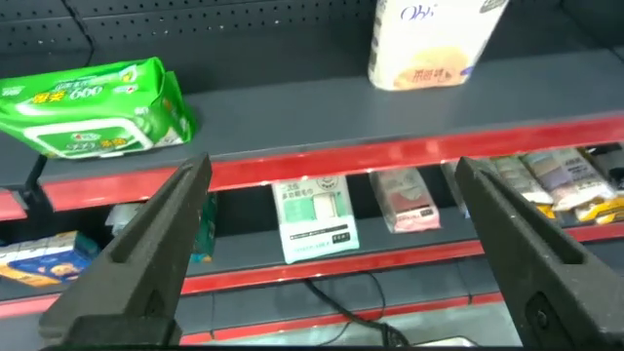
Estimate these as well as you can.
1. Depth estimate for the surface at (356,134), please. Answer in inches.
16.9 inches.
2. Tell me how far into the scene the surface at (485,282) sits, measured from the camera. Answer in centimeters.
110.2 centimeters.
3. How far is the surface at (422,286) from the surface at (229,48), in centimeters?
95.7 centimeters.
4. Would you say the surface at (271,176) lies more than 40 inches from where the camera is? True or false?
False.
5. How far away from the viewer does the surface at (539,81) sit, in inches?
18.5 inches.
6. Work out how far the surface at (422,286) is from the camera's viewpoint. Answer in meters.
1.098 meters.
